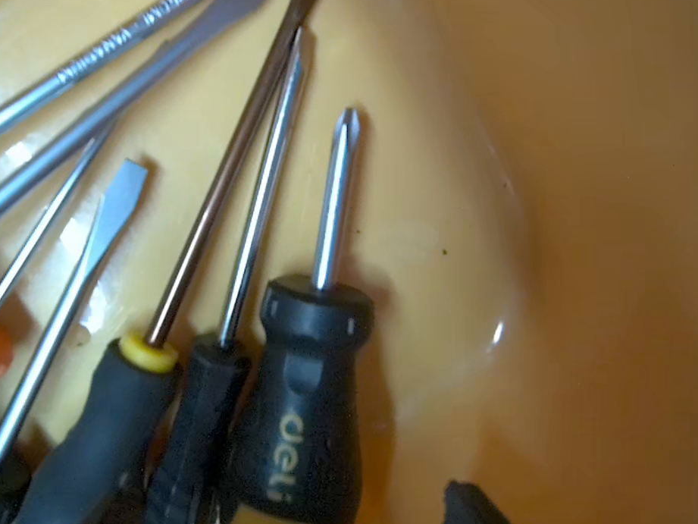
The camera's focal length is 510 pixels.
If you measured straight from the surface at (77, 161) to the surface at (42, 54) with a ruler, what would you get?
0.030 m

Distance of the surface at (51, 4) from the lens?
0.130 m

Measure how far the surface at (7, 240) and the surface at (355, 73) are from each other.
0.110 m

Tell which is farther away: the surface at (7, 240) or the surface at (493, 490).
the surface at (493, 490)

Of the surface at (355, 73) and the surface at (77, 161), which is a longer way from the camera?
the surface at (355, 73)

